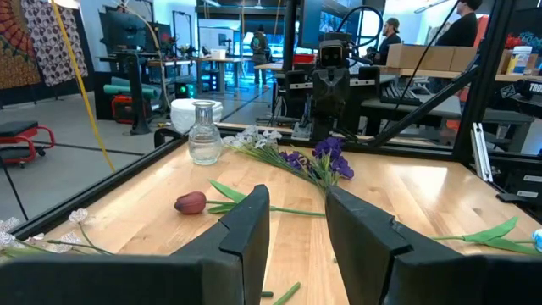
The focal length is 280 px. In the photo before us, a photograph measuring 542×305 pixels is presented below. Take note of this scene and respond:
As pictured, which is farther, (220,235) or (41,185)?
(41,185)

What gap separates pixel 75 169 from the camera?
2749mm

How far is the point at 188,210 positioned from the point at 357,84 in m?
0.407

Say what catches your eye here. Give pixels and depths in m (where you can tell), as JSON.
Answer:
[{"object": "clear vase", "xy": [205, 131]}, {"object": "red tulip", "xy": [190, 203], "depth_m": 0.410}]

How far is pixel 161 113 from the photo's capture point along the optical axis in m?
4.700

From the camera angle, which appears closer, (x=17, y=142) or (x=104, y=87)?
(x=17, y=142)

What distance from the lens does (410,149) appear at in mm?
743

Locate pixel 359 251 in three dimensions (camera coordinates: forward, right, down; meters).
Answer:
(0.075, 0.024, 0.026)

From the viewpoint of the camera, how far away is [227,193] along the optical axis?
474mm

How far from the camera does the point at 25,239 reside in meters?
0.342

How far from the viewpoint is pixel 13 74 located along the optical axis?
14.255 feet

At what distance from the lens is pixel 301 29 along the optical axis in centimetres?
118.8

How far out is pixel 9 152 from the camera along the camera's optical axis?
8.918 ft

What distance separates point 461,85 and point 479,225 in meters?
0.374

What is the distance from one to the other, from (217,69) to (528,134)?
4.761 meters

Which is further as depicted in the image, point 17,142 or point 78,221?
point 17,142

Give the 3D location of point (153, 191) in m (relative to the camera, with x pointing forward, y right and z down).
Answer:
(0.474, -0.207, 0.063)

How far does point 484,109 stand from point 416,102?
1.491 ft
